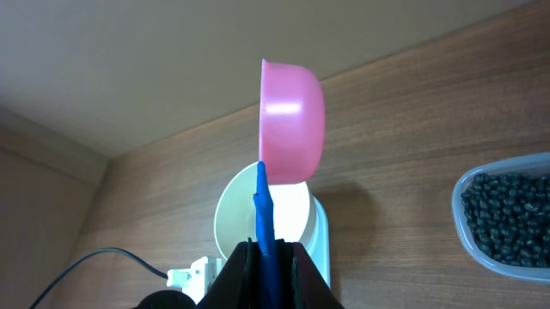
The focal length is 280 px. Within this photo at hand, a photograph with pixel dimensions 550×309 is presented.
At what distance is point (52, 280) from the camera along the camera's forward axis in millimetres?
805

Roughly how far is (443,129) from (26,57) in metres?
0.849

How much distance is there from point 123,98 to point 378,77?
61.5 centimetres

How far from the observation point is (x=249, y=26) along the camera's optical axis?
0.510 meters

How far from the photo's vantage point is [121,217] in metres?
0.796

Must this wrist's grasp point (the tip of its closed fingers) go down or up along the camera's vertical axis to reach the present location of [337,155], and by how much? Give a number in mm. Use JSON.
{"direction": "up", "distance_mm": 31}

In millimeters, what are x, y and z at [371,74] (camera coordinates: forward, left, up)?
(542, -195, 156)

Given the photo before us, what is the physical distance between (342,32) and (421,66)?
15.3 cm

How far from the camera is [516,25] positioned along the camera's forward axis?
1.420 ft

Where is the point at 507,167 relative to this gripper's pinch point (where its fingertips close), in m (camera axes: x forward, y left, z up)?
(0.200, -0.252, 0.020)

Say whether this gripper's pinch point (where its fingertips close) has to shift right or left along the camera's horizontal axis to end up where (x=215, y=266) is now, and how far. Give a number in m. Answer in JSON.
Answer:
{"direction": "left", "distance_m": 0.077}

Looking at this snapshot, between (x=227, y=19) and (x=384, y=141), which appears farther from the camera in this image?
(x=227, y=19)

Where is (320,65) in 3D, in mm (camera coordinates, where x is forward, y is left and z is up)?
(578, -102, 184)

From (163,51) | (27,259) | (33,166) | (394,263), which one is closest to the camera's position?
(394,263)

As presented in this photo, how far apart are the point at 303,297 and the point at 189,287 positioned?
351 millimetres

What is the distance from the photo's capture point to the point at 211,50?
0.563 m

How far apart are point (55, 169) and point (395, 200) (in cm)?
97.7

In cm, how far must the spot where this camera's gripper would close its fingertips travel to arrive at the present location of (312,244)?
34.2

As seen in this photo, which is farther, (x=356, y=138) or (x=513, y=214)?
(x=356, y=138)

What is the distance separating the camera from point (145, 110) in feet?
2.480

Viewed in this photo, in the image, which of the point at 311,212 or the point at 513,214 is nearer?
the point at 513,214

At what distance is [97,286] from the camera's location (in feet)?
2.329

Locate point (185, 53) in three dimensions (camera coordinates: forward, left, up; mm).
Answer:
(575, 180, 208)

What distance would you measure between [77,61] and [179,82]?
222 mm

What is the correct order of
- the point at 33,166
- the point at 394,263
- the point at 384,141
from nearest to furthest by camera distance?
the point at 394,263, the point at 384,141, the point at 33,166

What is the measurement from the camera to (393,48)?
20.81 inches

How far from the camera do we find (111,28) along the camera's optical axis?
1.757ft
